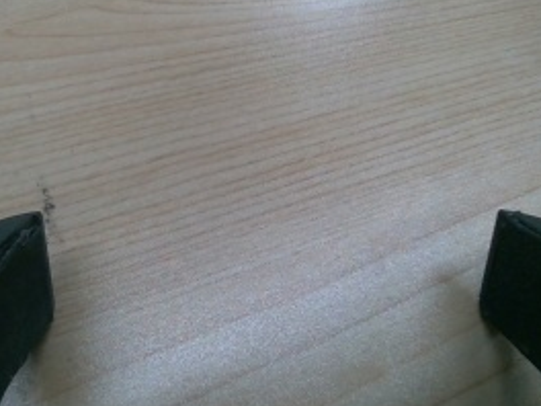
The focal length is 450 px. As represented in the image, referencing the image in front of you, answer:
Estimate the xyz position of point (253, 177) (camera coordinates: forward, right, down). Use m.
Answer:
(0.118, -0.005, -0.007)

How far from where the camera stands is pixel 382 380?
0.330 ft

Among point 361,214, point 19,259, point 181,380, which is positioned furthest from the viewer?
point 361,214

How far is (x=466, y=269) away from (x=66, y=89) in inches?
4.62

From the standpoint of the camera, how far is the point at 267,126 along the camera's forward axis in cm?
12.5

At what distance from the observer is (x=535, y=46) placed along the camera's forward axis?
0.15 meters

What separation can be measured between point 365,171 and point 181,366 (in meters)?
0.07

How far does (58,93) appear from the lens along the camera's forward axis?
0.399 ft

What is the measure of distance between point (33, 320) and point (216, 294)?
0.134ft

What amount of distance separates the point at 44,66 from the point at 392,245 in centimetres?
11.0

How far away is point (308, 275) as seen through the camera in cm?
10.9

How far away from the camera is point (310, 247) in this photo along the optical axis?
112 mm

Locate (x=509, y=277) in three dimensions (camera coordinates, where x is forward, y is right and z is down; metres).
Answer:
(0.082, 0.041, 0.013)

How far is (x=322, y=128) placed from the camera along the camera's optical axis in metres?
0.13

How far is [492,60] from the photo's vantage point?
0.14m

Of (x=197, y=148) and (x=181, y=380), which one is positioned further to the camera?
(x=197, y=148)

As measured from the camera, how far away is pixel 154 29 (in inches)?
5.33

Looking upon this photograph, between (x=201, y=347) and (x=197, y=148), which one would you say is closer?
(x=201, y=347)

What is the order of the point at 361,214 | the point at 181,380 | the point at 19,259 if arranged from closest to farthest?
the point at 19,259 → the point at 181,380 → the point at 361,214

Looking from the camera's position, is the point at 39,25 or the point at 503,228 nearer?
the point at 503,228

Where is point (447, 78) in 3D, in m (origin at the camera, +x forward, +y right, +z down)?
(0.139, 0.052, -0.037)

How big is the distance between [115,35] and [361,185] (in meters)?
0.09
